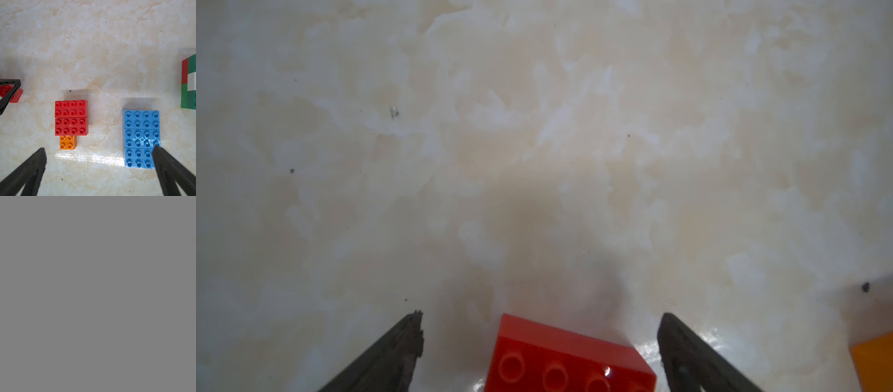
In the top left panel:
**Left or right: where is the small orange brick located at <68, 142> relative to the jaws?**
left

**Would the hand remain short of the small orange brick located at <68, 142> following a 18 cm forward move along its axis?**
No.

